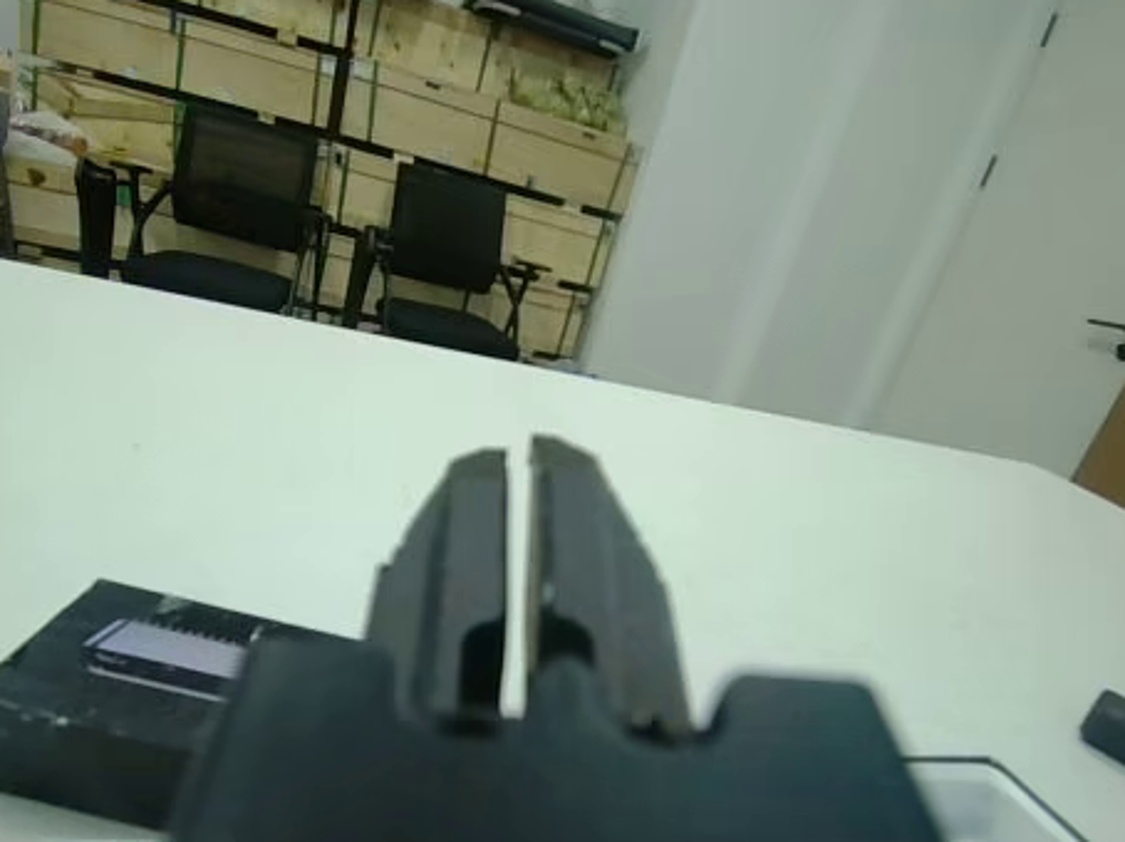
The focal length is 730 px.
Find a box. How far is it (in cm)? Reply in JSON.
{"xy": [92, 719], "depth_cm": 15.9}
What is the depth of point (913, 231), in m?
2.722
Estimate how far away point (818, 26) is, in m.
2.454
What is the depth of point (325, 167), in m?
2.697
